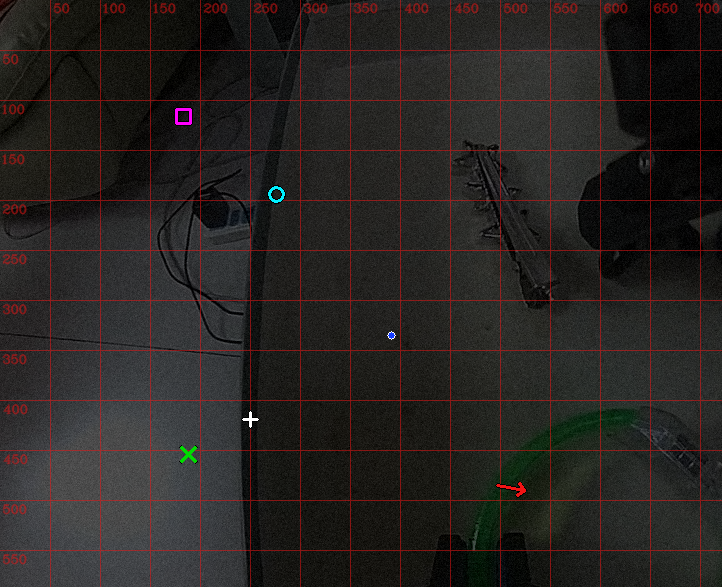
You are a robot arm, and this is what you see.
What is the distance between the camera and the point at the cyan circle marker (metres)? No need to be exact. 0.15m
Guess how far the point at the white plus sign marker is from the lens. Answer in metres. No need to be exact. 0.12m
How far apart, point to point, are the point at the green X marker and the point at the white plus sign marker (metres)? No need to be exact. 0.74m
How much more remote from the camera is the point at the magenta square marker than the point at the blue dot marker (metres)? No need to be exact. 0.96m
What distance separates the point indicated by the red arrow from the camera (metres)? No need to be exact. 0.12m
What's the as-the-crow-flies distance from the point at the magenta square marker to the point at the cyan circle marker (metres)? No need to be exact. 1.10m
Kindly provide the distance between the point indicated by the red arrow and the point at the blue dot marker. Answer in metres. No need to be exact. 0.06m
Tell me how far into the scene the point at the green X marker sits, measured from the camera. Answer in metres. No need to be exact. 0.78m
